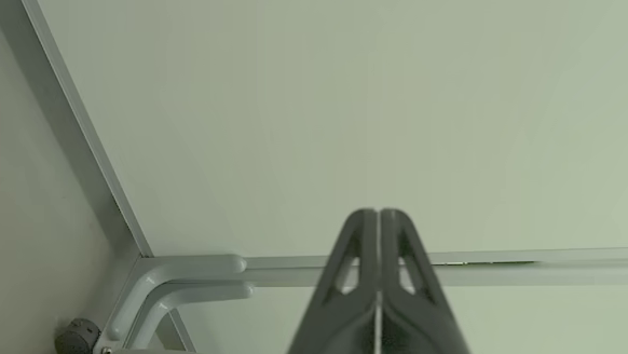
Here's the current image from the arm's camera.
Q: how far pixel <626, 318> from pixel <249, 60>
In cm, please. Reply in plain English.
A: About 74.5cm, straight-line.
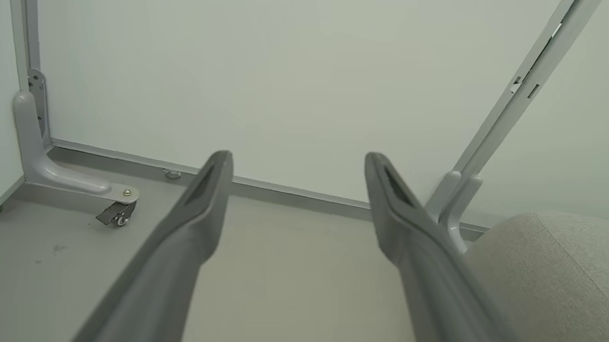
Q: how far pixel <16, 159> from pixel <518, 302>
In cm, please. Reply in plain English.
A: About 85.6cm, straight-line.
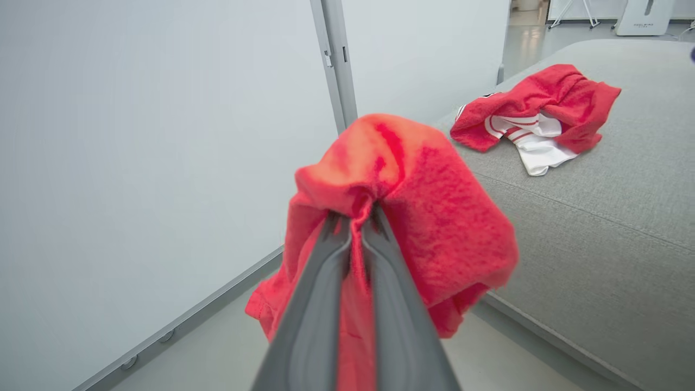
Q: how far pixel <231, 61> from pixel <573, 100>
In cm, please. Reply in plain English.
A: About 54.5cm, straight-line.
